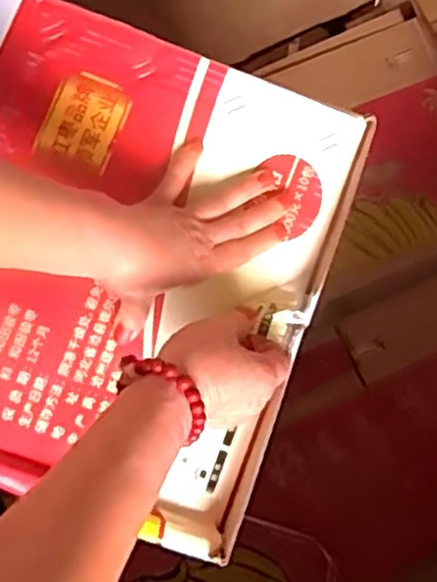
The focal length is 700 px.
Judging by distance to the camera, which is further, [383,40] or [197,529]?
[383,40]

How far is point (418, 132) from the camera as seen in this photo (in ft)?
3.154

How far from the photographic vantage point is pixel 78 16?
0.490 m

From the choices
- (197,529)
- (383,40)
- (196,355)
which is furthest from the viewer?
(383,40)

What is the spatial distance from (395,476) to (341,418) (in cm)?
9.8

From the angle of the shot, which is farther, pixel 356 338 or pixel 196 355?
pixel 356 338

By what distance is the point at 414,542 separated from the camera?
0.994 meters

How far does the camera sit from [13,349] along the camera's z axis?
0.501 meters

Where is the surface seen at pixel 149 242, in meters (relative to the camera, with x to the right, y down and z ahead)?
(-0.042, -0.031, 0.426)

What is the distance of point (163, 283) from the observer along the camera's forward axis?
451mm

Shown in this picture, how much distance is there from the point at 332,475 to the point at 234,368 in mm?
633

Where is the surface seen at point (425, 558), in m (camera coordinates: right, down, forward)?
(0.265, 0.333, 0.990)

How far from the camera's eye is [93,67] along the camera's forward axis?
0.495 m

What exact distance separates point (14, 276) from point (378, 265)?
0.601 m

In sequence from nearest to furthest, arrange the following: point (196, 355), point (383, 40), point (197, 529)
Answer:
point (196, 355), point (197, 529), point (383, 40)

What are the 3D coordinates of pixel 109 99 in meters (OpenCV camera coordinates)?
(-0.080, -0.141, 0.497)

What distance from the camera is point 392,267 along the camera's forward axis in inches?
38.30

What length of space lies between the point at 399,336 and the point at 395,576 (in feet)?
0.992

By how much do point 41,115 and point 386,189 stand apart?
1.955 ft

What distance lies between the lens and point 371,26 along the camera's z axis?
94.7 centimetres

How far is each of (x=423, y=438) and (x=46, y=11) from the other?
75.3 centimetres

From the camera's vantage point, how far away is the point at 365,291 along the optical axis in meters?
0.983
